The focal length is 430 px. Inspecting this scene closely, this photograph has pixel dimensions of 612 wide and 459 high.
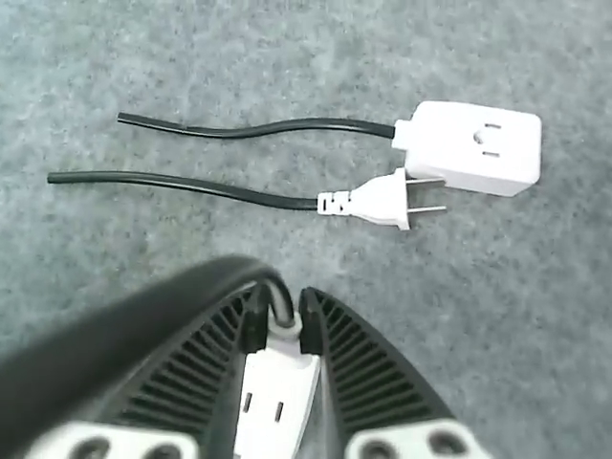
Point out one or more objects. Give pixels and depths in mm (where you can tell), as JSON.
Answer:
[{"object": "white two-prong plug", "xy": [378, 203], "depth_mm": 183}, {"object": "white outlet socket", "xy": [275, 386]}]

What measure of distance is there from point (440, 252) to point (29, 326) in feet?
0.61

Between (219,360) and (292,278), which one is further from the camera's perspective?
(292,278)

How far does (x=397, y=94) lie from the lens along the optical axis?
0.20 m

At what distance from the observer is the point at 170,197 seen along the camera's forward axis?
0.673 ft

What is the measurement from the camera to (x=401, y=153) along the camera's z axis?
0.643 feet

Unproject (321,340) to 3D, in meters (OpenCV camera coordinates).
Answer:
(0.005, 0.029, 0.109)

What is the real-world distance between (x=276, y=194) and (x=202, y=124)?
0.05m

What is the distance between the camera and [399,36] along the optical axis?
8.26 inches

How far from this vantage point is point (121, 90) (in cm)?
22.1

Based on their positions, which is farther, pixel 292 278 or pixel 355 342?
pixel 292 278

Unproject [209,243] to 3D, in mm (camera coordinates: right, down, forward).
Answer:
(-42, 8, 198)

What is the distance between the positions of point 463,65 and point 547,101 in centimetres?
4.0

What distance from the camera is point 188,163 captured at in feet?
0.68

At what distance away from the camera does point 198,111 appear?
21.3 centimetres

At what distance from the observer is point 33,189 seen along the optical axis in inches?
8.41

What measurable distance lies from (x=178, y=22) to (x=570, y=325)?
0.757 feet

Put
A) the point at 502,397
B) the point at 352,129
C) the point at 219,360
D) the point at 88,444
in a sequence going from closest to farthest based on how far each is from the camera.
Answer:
1. the point at 88,444
2. the point at 219,360
3. the point at 502,397
4. the point at 352,129
